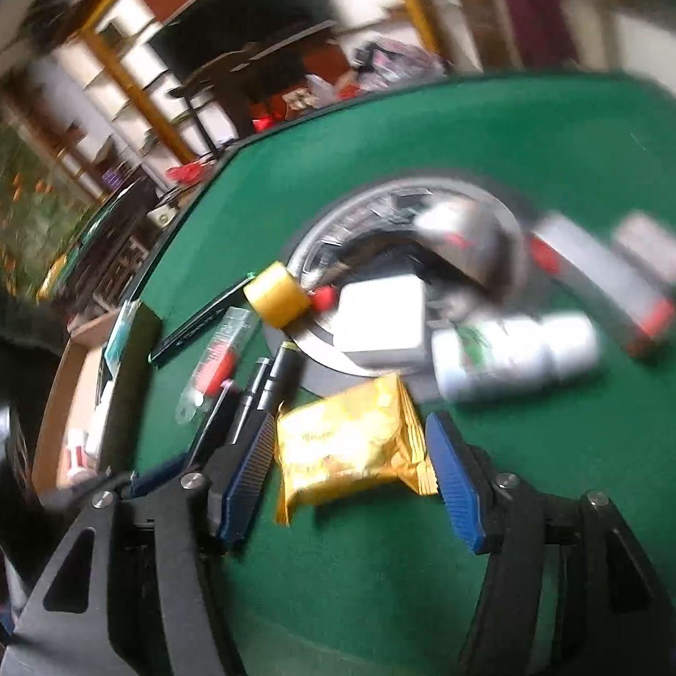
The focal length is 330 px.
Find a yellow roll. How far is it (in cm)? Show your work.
Location: (275, 296)
Endpoints: (259, 274), (294, 319)
Apparent size = √((294 − 259)² + (319 − 274)²) = 57 px
Real size ≈ 4.1 cm
Distance from the camera = focal length × real size ÷ apparent size = 330 × 4.1 ÷ 57 = 23.7 cm
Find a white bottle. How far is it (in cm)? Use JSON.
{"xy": [516, 355], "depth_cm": 12.6}
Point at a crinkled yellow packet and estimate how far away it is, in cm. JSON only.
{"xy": [351, 441], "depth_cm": 14.4}
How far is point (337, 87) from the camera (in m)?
1.478
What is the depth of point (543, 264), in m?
0.172
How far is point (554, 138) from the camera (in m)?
0.232
